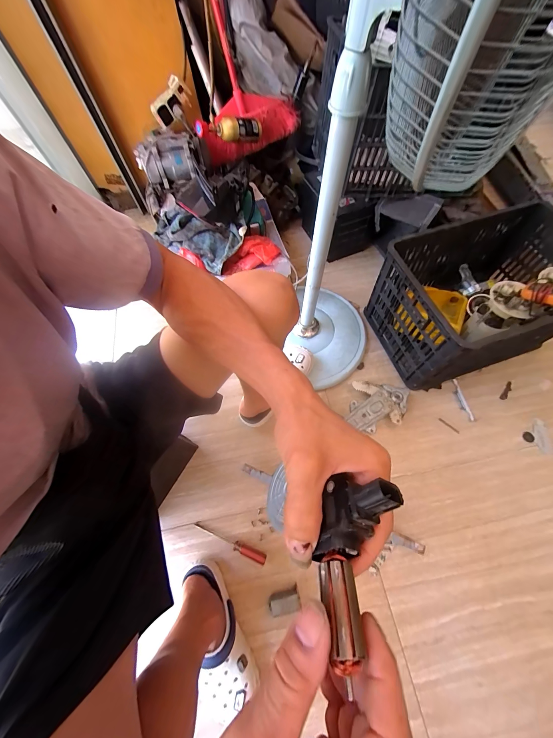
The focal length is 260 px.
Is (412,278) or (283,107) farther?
(283,107)

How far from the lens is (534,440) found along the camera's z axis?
709mm

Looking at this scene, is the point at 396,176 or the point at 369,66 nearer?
the point at 369,66

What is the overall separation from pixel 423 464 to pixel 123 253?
781 millimetres

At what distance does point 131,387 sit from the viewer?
44.0 cm

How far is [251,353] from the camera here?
0.26 meters

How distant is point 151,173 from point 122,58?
26.4cm

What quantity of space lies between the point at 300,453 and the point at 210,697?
641mm

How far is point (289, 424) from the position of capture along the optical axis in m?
0.20

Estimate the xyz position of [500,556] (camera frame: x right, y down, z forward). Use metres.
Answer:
(0.515, 0.432, 0.609)

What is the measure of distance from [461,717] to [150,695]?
602mm

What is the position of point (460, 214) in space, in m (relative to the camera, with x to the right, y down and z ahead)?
(0.559, -0.469, 0.805)

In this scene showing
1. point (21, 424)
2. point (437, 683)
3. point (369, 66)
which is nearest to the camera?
point (21, 424)

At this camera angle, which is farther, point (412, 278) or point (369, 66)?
point (412, 278)

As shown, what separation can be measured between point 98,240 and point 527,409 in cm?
102.2

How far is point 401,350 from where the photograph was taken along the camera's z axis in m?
0.77

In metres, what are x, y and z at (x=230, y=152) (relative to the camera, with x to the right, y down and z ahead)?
(-0.156, -0.737, 0.903)

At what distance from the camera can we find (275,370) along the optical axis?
237 millimetres

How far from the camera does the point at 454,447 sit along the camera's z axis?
712 mm

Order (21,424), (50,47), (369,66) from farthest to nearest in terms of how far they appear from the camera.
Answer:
1. (50,47)
2. (369,66)
3. (21,424)

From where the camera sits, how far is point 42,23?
2.083 ft

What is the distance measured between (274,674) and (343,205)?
100.8 centimetres

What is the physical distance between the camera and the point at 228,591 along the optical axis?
59.6cm
